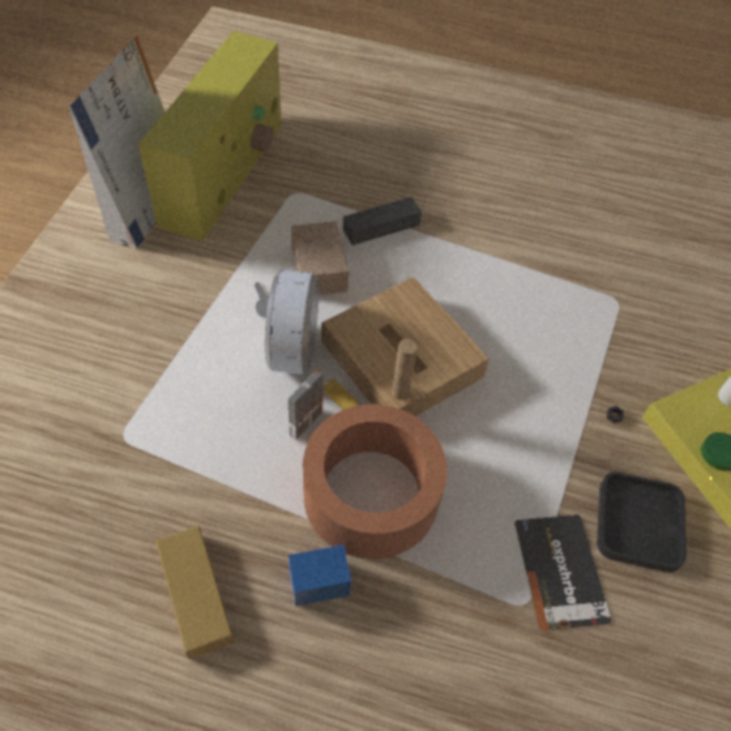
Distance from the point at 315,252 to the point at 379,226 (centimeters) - 8.0 cm
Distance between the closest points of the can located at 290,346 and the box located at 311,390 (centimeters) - 1.9 cm
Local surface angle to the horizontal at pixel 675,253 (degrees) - 0°
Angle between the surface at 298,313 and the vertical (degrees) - 61°
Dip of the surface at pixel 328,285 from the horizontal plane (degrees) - 90°
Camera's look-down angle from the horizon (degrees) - 55°
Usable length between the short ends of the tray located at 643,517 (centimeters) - 6.7 cm
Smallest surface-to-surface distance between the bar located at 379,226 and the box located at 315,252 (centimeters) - 1.2 cm
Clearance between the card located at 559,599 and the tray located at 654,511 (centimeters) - 0.6 cm
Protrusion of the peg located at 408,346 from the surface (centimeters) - 6.4 cm
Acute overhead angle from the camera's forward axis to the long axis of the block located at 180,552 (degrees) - 26°
